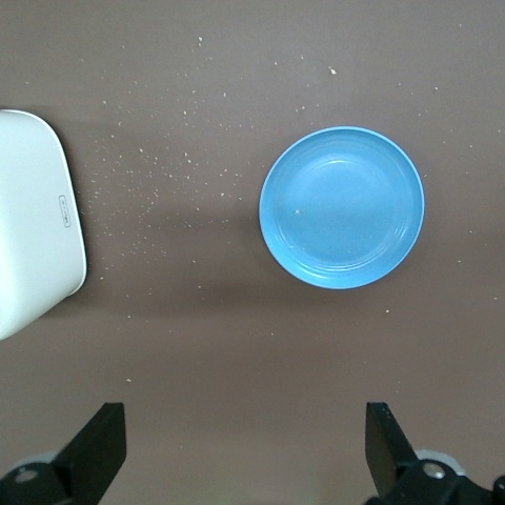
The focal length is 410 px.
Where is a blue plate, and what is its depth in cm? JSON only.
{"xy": [343, 194], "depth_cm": 50.0}
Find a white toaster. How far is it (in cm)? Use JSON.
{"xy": [8, 247], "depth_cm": 37.6}
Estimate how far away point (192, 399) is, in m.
0.598
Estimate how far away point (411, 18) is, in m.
0.452
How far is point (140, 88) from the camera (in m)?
0.474
